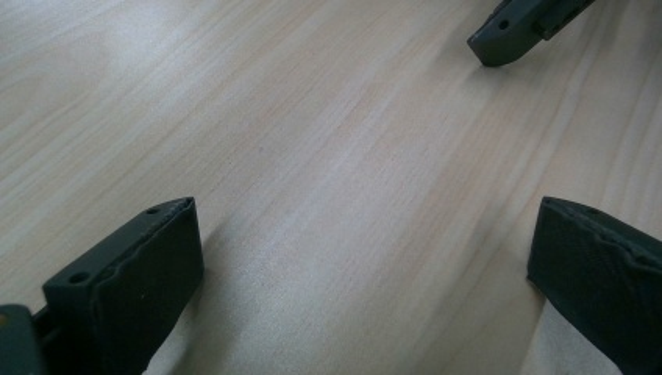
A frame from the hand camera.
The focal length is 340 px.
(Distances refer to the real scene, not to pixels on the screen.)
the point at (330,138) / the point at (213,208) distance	46 mm
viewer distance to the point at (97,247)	64 mm
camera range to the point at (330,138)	119 mm
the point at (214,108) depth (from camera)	124 mm
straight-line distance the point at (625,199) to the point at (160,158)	154 mm
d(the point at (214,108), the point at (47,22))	91 mm
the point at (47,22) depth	144 mm
